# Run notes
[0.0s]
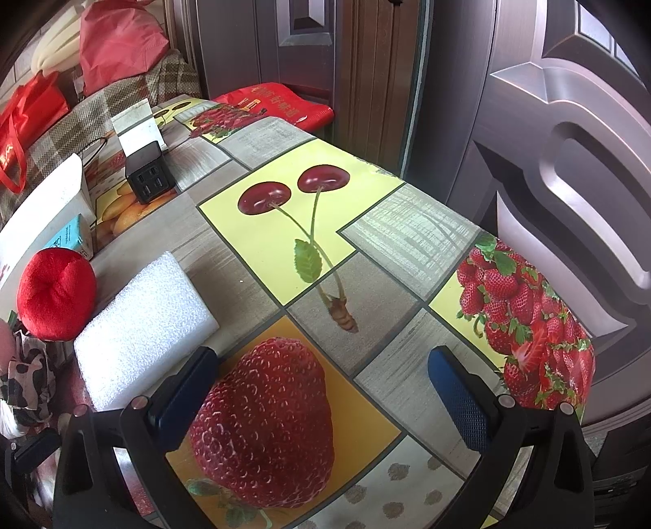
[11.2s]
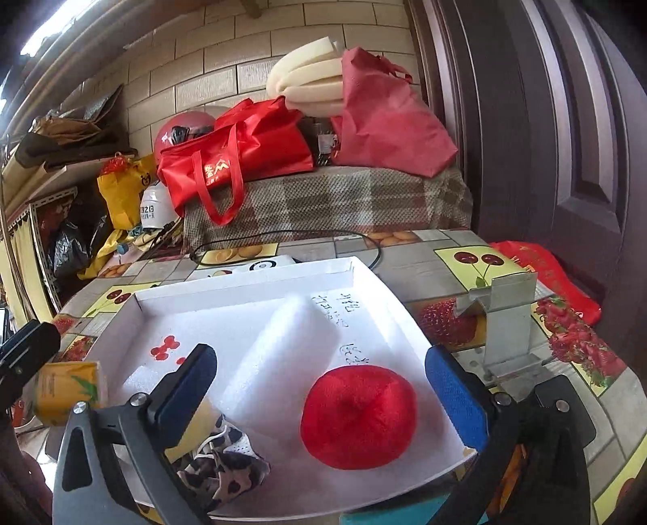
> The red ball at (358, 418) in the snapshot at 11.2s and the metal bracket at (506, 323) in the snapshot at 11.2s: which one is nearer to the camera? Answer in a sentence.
Between the red ball at (358, 418) in the snapshot at 11.2s and the metal bracket at (506, 323) in the snapshot at 11.2s, the lens is nearest to the red ball.
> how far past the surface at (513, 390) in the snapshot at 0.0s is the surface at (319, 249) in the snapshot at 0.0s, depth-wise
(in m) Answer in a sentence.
The surface at (319, 249) in the snapshot at 0.0s is more remote from the camera than the surface at (513, 390) in the snapshot at 0.0s by 0.055 metres.
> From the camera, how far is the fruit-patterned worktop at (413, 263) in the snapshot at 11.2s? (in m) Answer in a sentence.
The camera sees the fruit-patterned worktop at (413, 263) in the snapshot at 11.2s at a depth of 0.343 metres.
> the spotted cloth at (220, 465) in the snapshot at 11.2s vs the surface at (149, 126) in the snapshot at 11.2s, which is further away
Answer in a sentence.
From the camera's viewpoint, the farther of the spotted cloth at (220, 465) in the snapshot at 11.2s and the surface at (149, 126) in the snapshot at 11.2s is the surface at (149, 126) in the snapshot at 11.2s.
